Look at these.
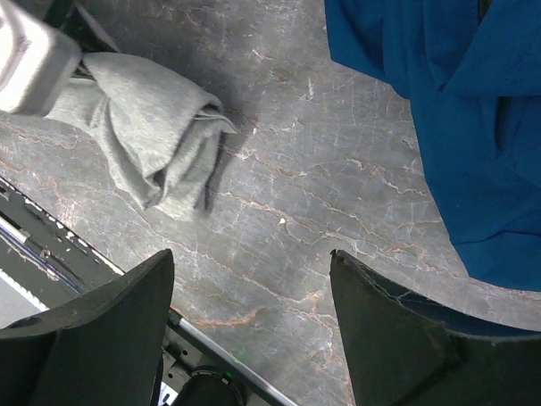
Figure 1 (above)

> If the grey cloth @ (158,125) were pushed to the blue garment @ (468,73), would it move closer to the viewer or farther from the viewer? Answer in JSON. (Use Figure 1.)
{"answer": "closer"}
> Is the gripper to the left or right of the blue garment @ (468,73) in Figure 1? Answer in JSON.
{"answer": "left"}
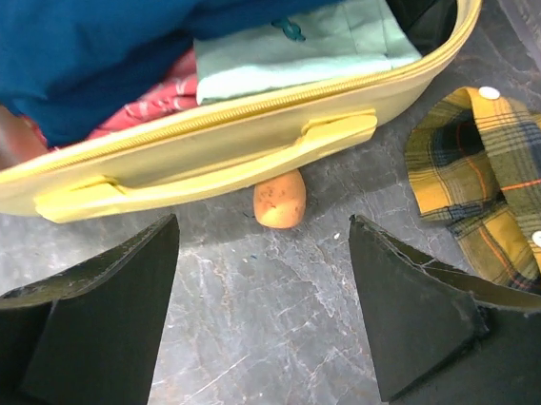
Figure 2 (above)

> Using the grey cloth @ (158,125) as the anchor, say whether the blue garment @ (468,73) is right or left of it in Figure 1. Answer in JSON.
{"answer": "right"}
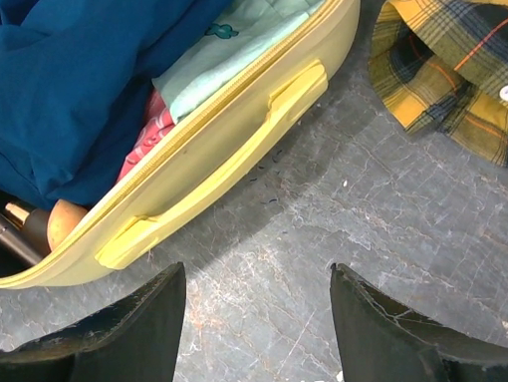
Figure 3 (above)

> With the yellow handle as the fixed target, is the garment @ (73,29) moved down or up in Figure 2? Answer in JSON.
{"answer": "down"}
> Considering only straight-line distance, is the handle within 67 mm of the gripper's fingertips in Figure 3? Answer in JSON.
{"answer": false}
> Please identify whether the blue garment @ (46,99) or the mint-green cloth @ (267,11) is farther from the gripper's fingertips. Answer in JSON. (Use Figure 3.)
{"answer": "mint-green cloth"}
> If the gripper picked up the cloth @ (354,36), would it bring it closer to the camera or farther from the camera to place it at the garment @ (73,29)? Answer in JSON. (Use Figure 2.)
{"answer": "closer"}
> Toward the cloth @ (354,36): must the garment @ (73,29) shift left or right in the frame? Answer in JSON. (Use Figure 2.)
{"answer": "right"}
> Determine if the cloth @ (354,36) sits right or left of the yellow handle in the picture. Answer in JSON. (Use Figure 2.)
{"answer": "right"}
